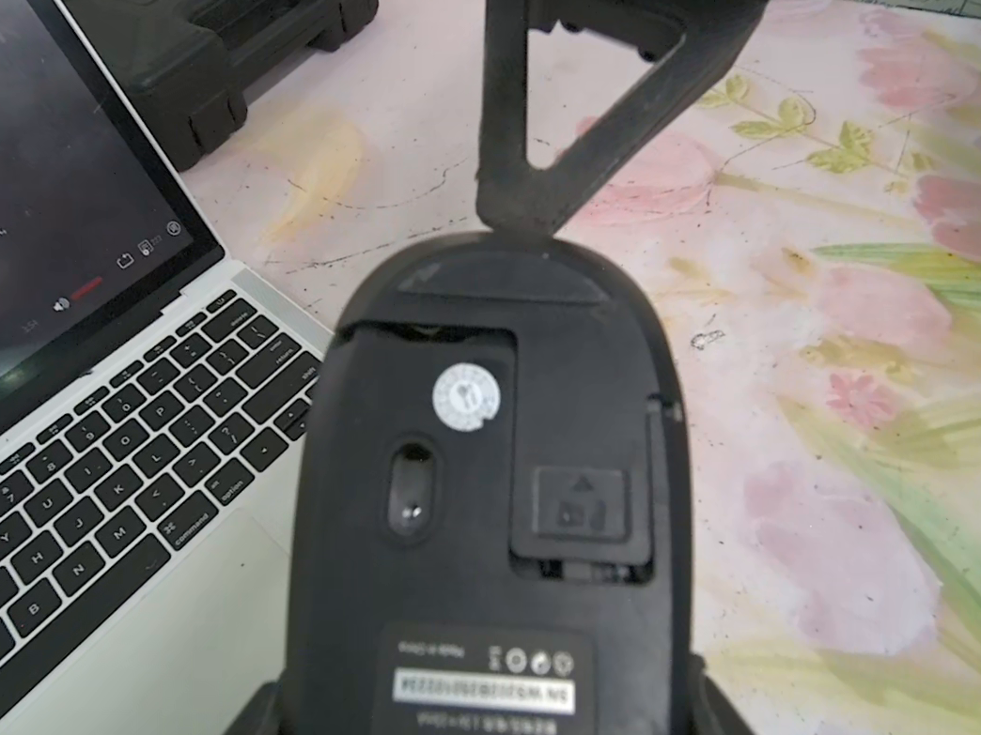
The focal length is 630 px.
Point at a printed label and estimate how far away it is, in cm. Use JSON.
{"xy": [486, 692], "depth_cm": 8.0}
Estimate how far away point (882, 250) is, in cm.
33.8
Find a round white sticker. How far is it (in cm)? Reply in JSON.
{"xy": [464, 396], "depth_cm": 9.4}
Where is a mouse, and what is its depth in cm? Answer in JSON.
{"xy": [490, 589], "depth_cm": 8.4}
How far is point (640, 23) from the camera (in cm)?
14.7
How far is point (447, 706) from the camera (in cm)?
7.9
